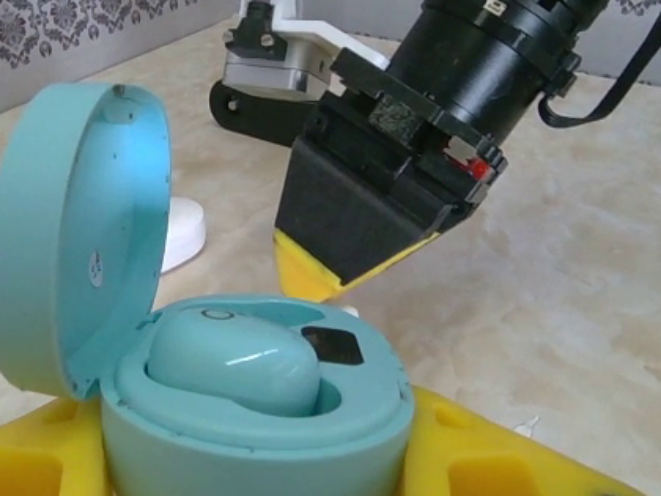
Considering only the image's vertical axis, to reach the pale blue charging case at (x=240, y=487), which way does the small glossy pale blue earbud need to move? down
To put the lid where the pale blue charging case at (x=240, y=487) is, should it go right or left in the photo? right
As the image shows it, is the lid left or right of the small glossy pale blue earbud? left
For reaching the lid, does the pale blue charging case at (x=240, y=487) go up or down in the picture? up
